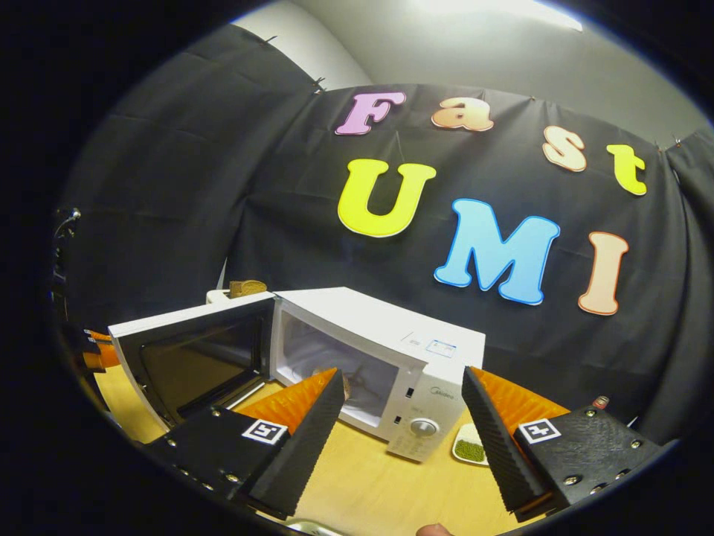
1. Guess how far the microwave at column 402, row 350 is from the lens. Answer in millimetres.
311 mm
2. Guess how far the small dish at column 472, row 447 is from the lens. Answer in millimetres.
310 mm
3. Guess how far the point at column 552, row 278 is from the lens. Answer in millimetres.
542 mm
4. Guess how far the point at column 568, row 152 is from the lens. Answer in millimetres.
510 mm
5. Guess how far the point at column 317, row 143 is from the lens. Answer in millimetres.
942 mm
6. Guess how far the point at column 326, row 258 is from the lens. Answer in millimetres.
894 mm
